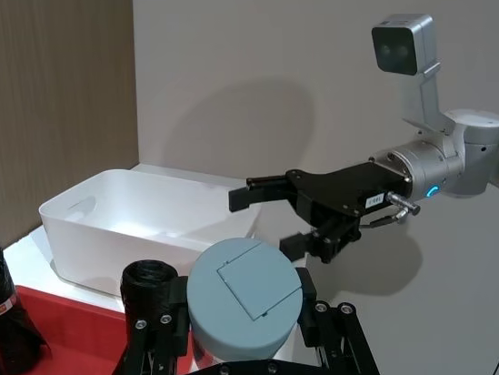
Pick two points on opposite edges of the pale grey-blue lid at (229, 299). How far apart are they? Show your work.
True span ≈ 4.8 cm
Opposite edges: (188, 299), (302, 299)
Apparent span = 302 − 188 = 114 px
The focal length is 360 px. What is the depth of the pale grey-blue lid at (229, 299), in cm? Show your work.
Depth = focal length × true span ÷ apparent span = 360 × 4.8 ÷ 114 = 15.2 cm
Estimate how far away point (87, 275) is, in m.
0.506
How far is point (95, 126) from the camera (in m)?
0.788
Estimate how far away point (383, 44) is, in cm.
30.2
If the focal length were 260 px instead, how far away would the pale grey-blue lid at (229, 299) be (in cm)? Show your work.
Depth = focal length × true span ÷ apparent span = 260 × 4.8 ÷ 114 = 10.9 cm
